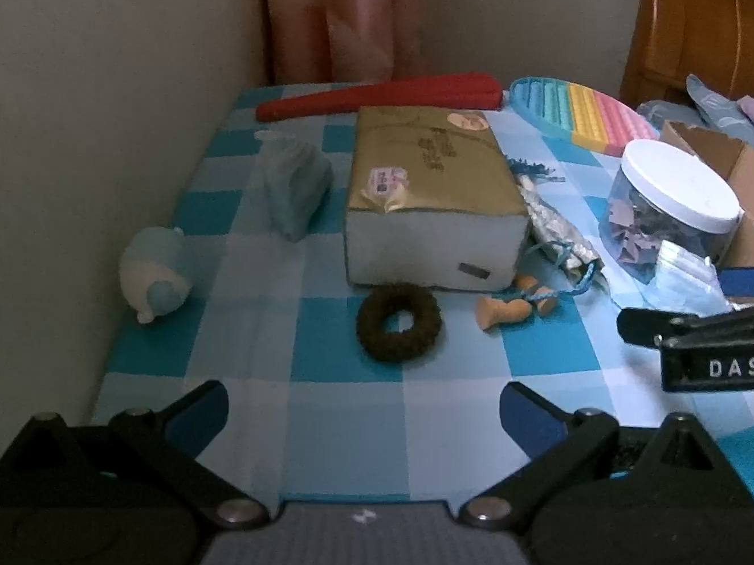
Operator: To put the small blue-white plush where the dark brown hair scrunchie is, should it go right or left in the photo?
[a] right [b] left
Robot: a
Operator: Hey, can you tell me if the dark brown hair scrunchie is wider than 9 centimeters?
[a] No [b] Yes
Robot: a
